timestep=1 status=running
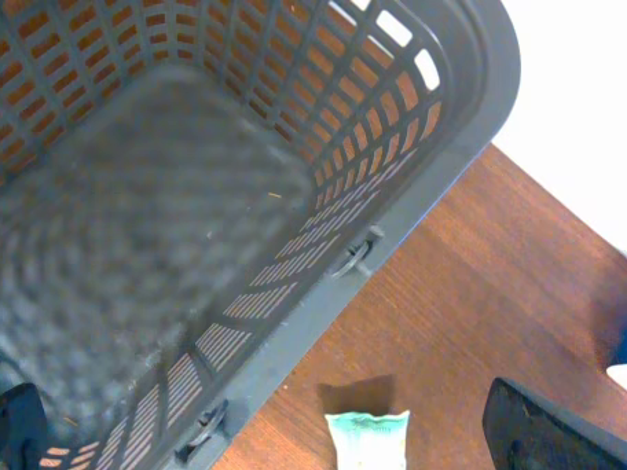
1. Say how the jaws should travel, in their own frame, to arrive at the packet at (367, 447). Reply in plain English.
It needs 10.1cm to the right, 31.2cm down and 25.0cm forward.
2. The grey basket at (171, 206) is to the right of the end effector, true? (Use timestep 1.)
No
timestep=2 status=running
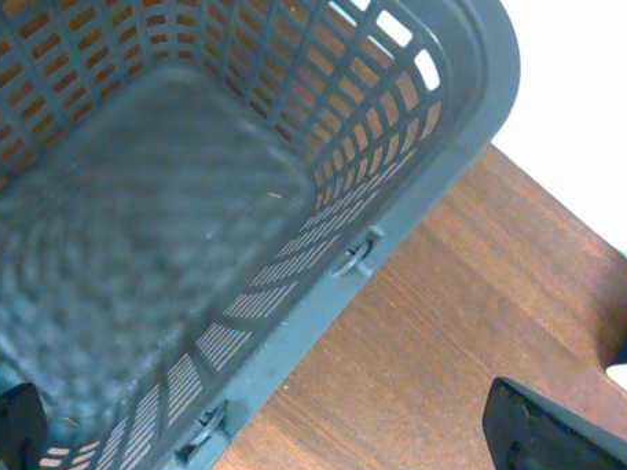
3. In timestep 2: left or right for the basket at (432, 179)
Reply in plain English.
Easy: right.
